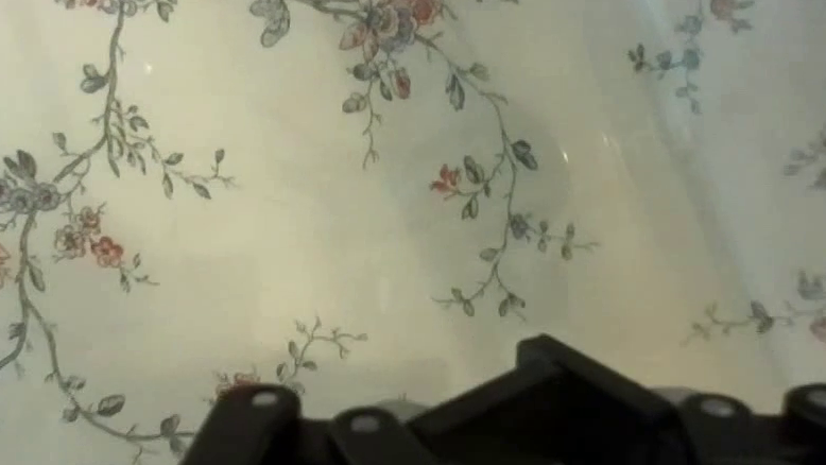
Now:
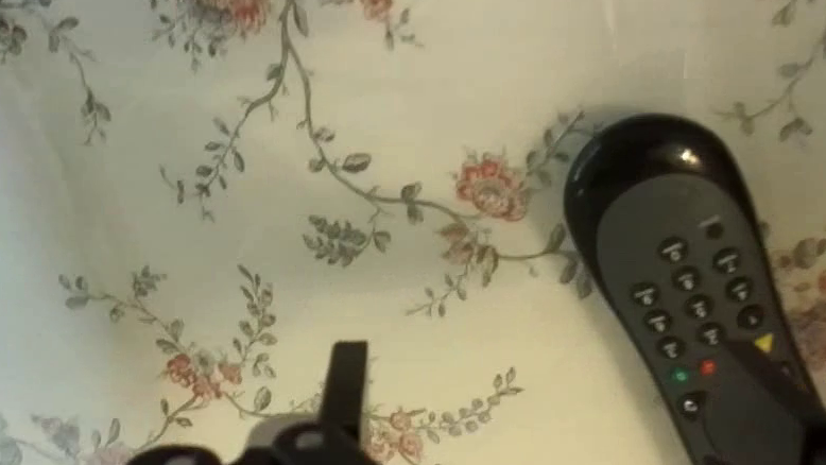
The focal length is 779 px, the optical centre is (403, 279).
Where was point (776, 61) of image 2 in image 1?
[476, 248]
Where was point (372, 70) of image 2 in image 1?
[113, 313]
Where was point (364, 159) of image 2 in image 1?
[118, 400]
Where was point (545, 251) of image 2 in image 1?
hidden
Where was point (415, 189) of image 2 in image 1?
[174, 421]
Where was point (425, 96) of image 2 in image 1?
[168, 329]
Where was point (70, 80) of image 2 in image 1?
out of view
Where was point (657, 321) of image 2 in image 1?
out of view
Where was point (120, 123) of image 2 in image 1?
out of view
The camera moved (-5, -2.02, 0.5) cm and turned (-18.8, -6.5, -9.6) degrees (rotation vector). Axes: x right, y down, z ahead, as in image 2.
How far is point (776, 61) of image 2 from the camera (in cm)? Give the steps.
Match in image 1: (476, 248)
Lens distortion: small
With the camera's turn undone = (476, 248) rotated by (18.8, 6.5, 9.6) degrees = (602, -1)
Parallax in x = 602 - 776 = -174 px
Pixels from centre = 602 - 403 = 199 px
Depth = (focal length * move right - pixels from centre * move ahead) / parallax = (779 * (-5) - 199 * 0.5) / (-174) = (-3895 - 99.5) / (-174) = -3994.5 / (-174) = 23.0 cm
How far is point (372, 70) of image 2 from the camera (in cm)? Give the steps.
Match in image 1: (113, 313)
Lens distortion: small
With the camera's turn undone = (113, 313) rotated by (18.8, 6.5, 9.6) degrees = (219, 12)
Parallax in x = 219 - 372 = -153 px
Pixels from centre = 219 - 403 = -184 px
Depth = (focal length * move right - pixels from centre * move ahead) / parallax = (779 * (-5) - (-184) * 0.5) / (-153) = (-3895 - (-92)) / (-153) = -3803 / (-153) = 24.9 cm
